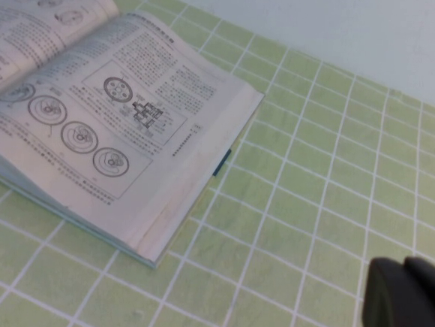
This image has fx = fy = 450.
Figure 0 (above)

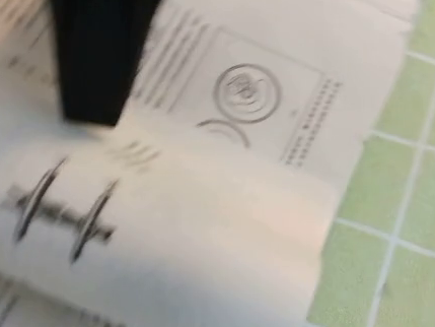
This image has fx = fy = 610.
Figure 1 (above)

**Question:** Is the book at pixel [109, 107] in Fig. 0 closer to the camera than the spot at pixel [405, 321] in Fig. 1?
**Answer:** no

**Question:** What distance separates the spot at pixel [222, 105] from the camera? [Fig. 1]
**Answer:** 12.1 in

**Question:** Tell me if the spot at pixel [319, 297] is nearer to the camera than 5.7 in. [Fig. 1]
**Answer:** no

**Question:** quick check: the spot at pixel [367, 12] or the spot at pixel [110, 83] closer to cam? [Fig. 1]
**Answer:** the spot at pixel [110, 83]

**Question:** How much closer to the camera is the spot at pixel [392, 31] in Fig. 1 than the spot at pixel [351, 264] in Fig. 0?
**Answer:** 2.8 in

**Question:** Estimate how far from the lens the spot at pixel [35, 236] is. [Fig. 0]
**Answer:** 13.2 in

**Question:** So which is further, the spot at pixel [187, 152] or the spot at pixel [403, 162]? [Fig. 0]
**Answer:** the spot at pixel [403, 162]

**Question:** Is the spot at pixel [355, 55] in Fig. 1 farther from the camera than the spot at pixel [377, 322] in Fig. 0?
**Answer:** yes

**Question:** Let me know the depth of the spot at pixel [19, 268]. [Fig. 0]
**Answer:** 12.5 in

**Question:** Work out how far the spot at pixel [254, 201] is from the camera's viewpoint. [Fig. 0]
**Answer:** 16.6 in

